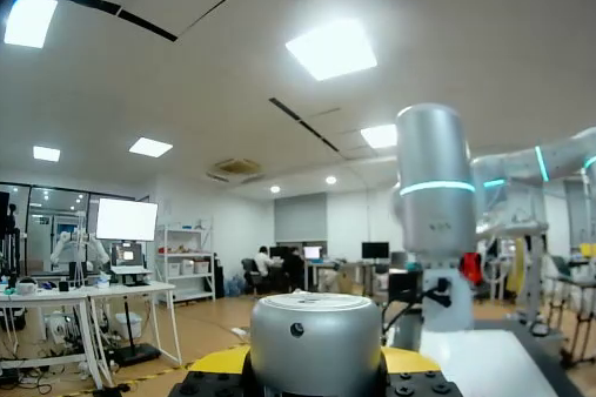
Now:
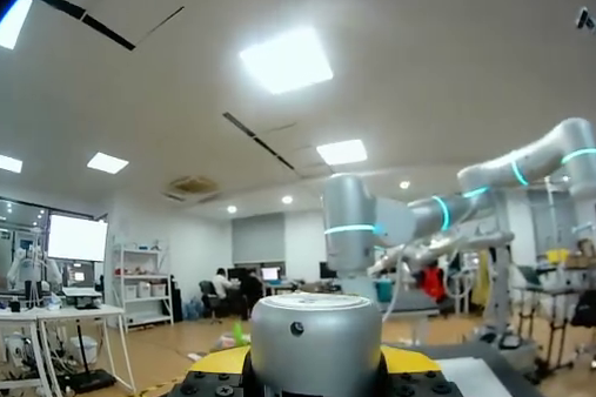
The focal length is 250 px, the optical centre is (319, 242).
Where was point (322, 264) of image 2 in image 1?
[364, 244]
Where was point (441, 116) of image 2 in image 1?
[481, 104]
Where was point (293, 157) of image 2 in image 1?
[337, 140]
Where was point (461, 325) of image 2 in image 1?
[494, 311]
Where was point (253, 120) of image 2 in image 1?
[298, 105]
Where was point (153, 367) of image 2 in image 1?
[197, 340]
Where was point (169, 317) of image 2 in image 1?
[211, 294]
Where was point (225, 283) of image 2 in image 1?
[267, 261]
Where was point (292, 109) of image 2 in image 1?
[336, 95]
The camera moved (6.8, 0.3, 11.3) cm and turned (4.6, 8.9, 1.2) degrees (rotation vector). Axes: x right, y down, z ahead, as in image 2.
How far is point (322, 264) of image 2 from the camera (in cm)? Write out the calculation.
In image 1: (364, 244)
Lens distortion: small
Corrected for the turn = (364, 244) rotated by (-4.6, -8.9, -1.2) degrees = (325, 263)
Parallax in x = 325 - 322 = 3 px, too small to triangulate
Estimated depth ~ 494.8 cm
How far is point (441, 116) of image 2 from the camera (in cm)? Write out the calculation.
In image 1: (481, 104)
Lens distortion: too large to triangulate
Estimated depth ~ 238.8 cm
